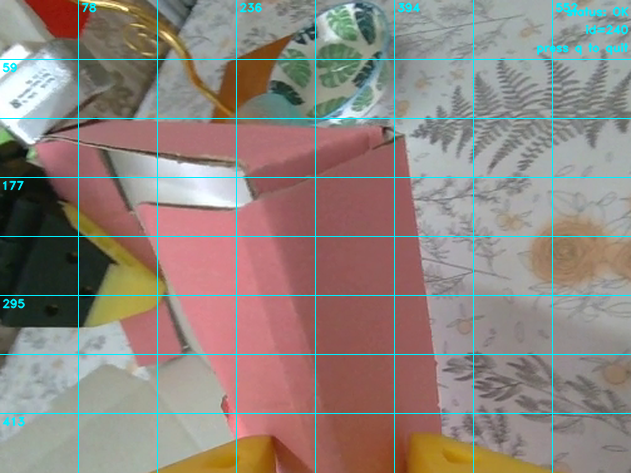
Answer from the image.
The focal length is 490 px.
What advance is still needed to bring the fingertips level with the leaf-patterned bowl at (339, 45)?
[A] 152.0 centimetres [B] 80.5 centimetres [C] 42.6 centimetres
[C] 42.6 centimetres

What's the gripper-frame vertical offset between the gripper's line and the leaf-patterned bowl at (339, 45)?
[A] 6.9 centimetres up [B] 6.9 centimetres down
[A] 6.9 centimetres up

